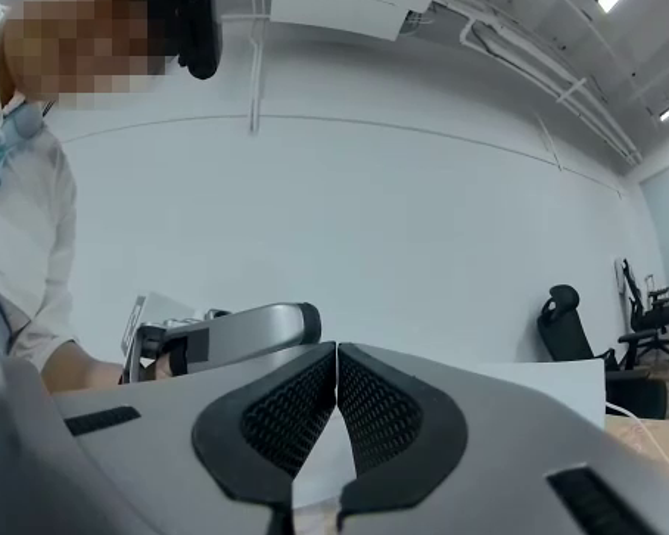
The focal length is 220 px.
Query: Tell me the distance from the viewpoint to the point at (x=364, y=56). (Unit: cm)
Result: 117.1 centimeters.
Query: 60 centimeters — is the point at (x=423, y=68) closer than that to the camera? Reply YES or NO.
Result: NO.
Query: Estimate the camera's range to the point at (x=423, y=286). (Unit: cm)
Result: 91.0 centimeters.
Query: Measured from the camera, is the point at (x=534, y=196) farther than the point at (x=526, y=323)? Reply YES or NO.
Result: YES.
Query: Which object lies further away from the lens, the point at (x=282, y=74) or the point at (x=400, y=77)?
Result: The point at (x=400, y=77).
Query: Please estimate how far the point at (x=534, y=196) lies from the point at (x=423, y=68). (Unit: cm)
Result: 129.7 centimeters.
